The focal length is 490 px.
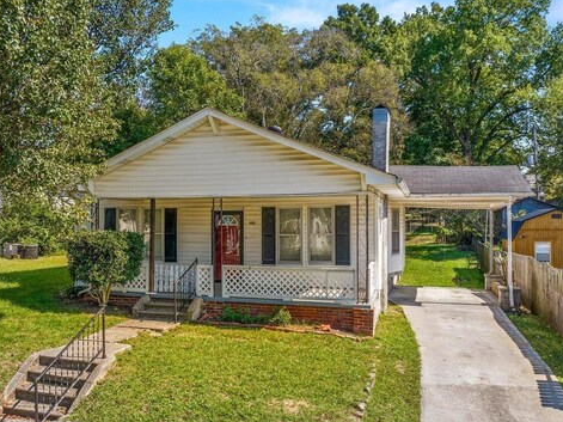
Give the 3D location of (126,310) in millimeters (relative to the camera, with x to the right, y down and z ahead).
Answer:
(-4287, 2738, 13012)

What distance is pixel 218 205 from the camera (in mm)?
14445

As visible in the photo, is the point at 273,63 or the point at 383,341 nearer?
the point at 383,341

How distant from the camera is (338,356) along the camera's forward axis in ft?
31.1

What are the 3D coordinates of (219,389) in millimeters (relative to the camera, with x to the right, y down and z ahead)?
(-995, 2841, 7616)

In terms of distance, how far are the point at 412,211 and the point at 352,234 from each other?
2861cm

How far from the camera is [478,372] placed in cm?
920

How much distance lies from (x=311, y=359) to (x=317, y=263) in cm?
439

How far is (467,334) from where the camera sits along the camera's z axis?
11918 mm

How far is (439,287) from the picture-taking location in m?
19.7

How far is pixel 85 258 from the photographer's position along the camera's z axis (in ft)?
37.8

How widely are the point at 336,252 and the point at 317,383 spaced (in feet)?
17.8

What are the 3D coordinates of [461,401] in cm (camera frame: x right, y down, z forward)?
(283, 301, 786)

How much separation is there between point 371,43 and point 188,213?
107 ft

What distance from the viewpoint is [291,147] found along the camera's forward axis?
1193 centimetres

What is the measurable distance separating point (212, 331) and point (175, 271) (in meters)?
2.65

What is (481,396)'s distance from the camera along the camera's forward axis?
8.08 meters

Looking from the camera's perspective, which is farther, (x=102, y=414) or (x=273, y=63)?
(x=273, y=63)

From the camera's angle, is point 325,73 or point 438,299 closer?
point 438,299

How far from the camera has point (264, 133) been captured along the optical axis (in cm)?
1201

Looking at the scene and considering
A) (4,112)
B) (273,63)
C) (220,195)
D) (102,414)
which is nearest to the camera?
(102,414)

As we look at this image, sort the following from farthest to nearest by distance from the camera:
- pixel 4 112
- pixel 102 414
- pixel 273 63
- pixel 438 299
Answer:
pixel 273 63, pixel 438 299, pixel 4 112, pixel 102 414

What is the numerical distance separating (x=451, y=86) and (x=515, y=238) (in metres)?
18.4
